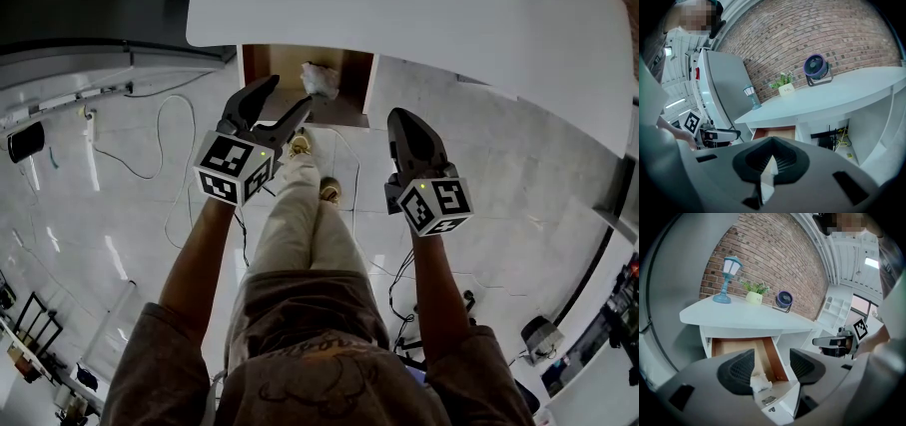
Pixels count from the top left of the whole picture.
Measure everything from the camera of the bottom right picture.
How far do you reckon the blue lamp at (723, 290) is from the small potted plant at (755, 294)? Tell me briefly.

I get 9.1 inches.

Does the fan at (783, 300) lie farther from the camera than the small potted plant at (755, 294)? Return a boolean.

true

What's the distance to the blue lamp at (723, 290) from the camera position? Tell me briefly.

Approximately 7.5 inches.

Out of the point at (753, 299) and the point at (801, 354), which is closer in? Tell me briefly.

The point at (801, 354) is closer.

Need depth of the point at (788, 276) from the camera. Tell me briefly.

31.7 inches from the camera.

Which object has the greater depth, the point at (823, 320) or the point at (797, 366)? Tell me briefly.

The more distant is the point at (823, 320).

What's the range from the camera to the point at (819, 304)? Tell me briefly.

It's roughly 79.6 inches from the lens.

